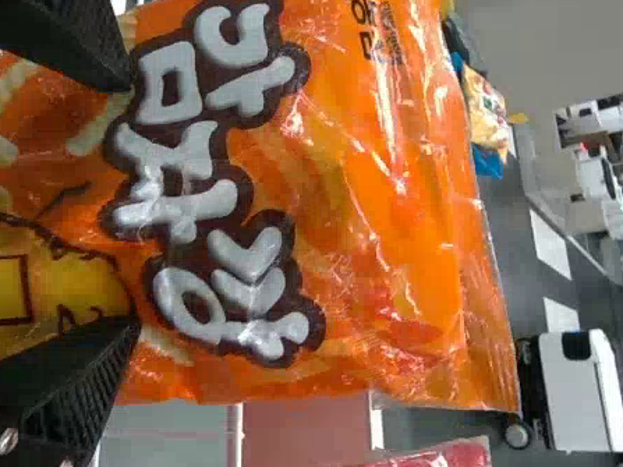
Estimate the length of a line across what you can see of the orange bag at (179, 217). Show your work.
Physical span ≈ 12.6 cm
Endpoints: (140, 7), (215, 403)
Apparent span = √((215 - 140)² + (403 - 7)²) = 403 px
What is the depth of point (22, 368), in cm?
12.8
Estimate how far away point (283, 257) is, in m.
0.15
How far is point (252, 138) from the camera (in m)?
0.15
